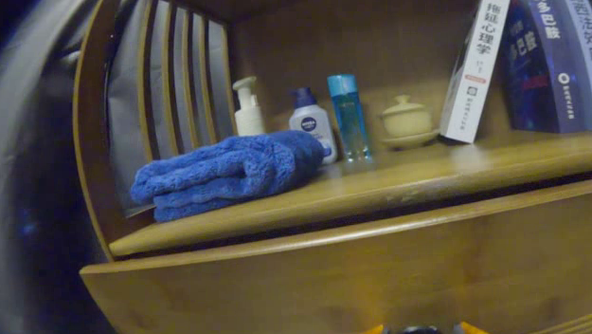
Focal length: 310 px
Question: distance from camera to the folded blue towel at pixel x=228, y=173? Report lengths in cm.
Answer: Roughly 27.0 centimetres.

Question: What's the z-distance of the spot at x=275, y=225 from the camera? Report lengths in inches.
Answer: Roughly 7.5 inches from the viewpoint.

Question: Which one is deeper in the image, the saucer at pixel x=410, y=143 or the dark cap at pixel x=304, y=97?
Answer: The more distant is the dark cap.

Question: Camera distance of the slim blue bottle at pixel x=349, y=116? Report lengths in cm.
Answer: Close to 44.1 centimetres.

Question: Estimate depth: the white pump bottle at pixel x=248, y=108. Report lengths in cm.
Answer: It's 49.3 centimetres away.

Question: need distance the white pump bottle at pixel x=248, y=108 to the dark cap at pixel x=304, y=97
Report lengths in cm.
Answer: I get 9.1 centimetres.

